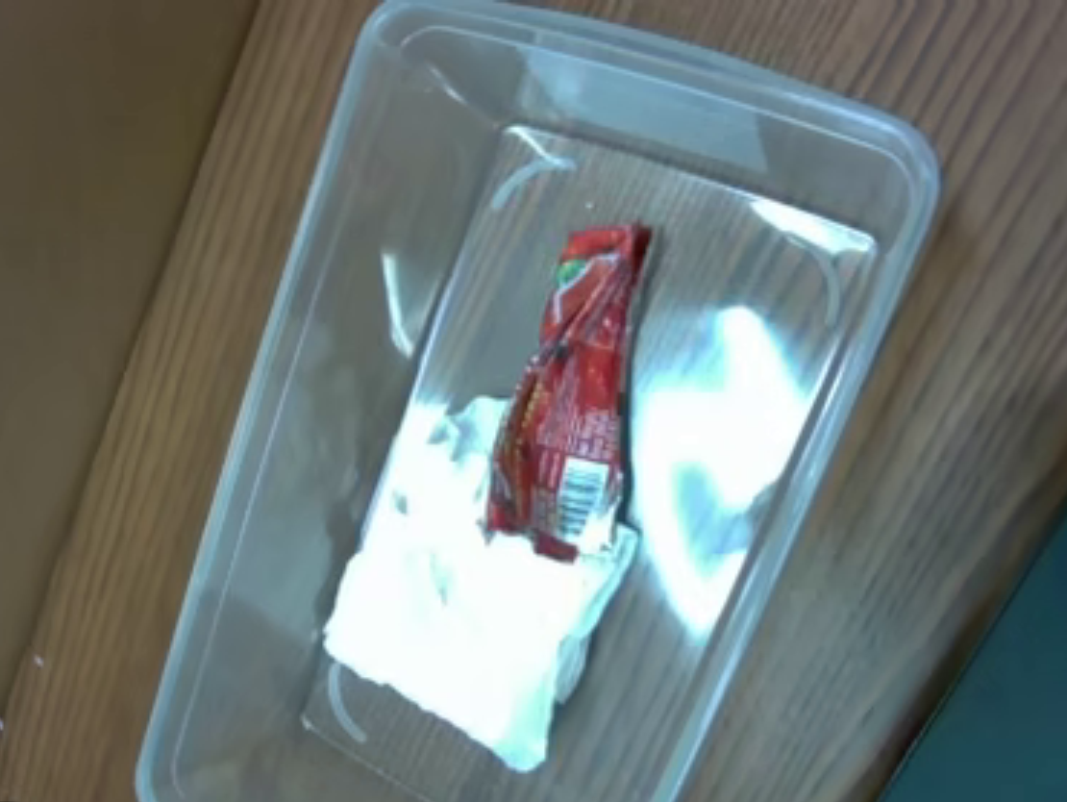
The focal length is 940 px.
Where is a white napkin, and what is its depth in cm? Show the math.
Location: (465, 615)
Edges: (366, 522), (596, 623)
Size in pixels = √((596 − 366)² + (623 − 522)²) = 251 px
Physical size ≈ 11.4 cm
Distance = focal length × physical size / size in pixels = 940 × 11.4 / 251 = 42.7 cm
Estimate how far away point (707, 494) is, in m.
0.368
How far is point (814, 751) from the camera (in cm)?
36.2
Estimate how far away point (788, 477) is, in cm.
35.7
